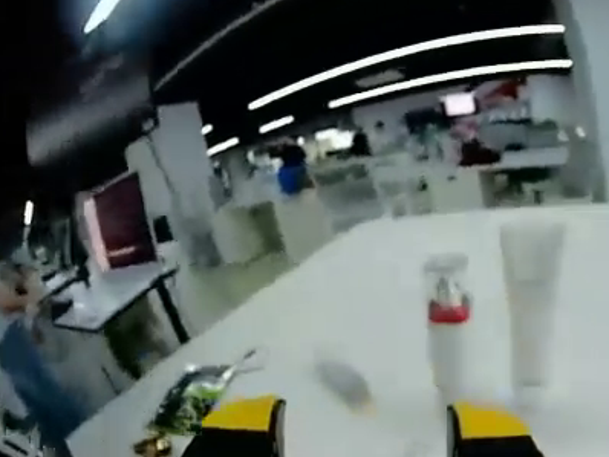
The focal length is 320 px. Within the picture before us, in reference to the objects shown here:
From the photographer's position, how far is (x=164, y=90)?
157.79 inches

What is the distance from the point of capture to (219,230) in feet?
12.139

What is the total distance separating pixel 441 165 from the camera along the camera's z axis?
2495 millimetres

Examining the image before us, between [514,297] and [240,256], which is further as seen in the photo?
[240,256]

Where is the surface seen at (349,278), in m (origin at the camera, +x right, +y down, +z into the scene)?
(0.101, 0.114, 0.718)

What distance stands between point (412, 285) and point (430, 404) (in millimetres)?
319

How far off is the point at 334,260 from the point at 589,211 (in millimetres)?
773

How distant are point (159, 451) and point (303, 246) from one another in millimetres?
2744

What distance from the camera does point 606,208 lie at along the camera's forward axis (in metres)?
0.649

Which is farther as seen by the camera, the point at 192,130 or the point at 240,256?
the point at 192,130

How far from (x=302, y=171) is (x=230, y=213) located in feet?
3.326

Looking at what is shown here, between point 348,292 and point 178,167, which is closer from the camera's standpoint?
point 348,292

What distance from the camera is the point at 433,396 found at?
1.004ft

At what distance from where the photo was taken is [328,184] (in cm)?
213.0

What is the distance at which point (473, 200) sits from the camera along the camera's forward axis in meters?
2.140

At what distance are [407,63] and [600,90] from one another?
9.692 ft

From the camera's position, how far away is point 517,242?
213 millimetres

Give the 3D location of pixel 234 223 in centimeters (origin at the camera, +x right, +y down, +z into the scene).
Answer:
(-78.0, -5.8, 357.9)

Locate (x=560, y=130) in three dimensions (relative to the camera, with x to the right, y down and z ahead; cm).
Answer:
(294.1, -126.9, 284.3)

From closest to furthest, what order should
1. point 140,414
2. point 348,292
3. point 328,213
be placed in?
1. point 140,414
2. point 348,292
3. point 328,213

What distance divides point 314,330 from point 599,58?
2866mm

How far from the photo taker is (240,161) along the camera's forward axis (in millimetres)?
5047

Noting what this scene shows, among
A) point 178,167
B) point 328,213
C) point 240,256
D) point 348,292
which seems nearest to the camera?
point 348,292
